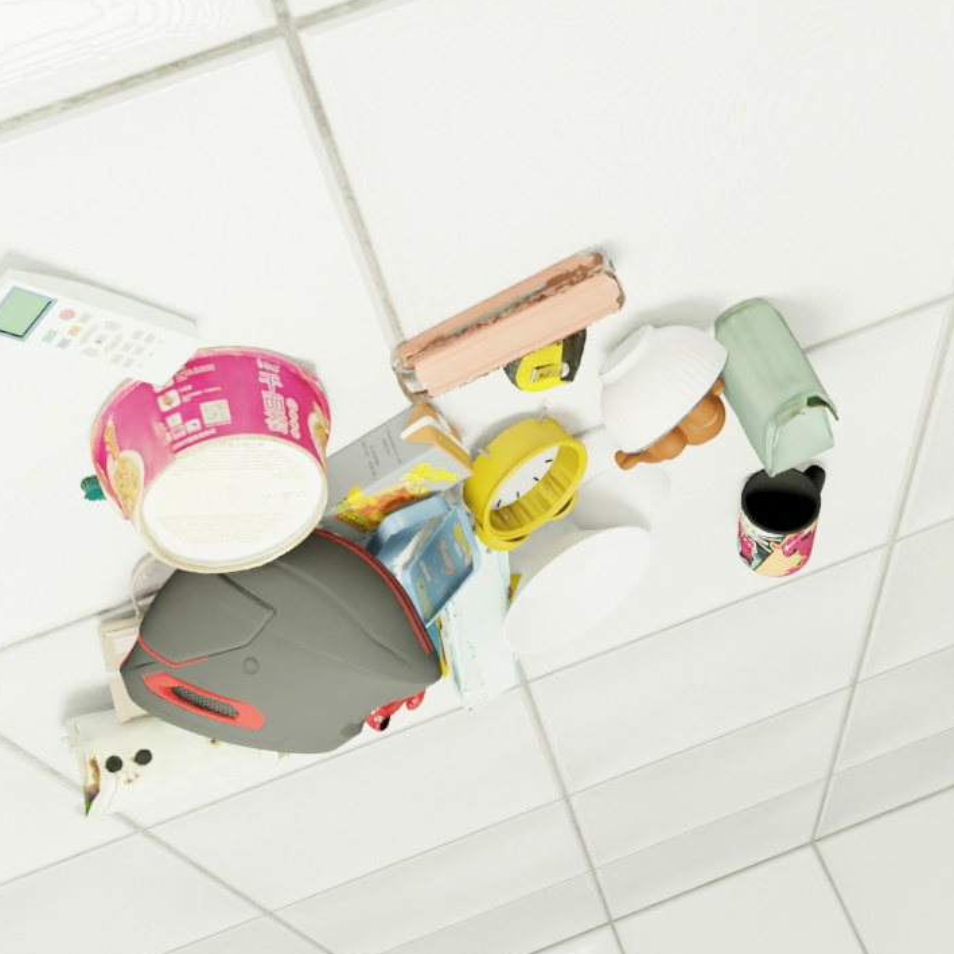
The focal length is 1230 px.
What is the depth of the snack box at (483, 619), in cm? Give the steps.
Opposite edges: (482, 560), (488, 694)
Physical span ≈ 14.1 cm
Span in pixels = sqrt((488 - 482)^2 + (694 - 560)^2) = 134 px
Distance = focal length * physical span / span in pixels = 1230 * 14.1 / 134 = 129.4 cm
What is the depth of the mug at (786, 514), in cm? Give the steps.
Opposite edges: (781, 472), (781, 577)
Physical span ≈ 11.2 cm
Span in pixels = 577 - 472 = 105 px
Distance = focal length * physical span / span in pixels = 1230 * 11.2 / 105 = 131.2 cm
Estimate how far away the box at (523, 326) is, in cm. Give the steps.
Opposite edges: (399, 383), (616, 274)
Physical span ≈ 18.3 cm
Span in pixels = sqrt((616 - 399)^2 + (383 - 274)^2) = 243 px
Distance = focal length * physical span / span in pixels = 1230 * 18.3 / 243 = 92.6 cm
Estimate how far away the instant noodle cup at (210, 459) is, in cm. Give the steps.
Opposite edges: (91, 456), (326, 456)
Physical span ≈ 17.2 cm
Span in pixels = 326 - 91 = 235 px
Distance = focal length * physical span / span in pixels = 1230 * 17.2 / 235 = 90.0 cm
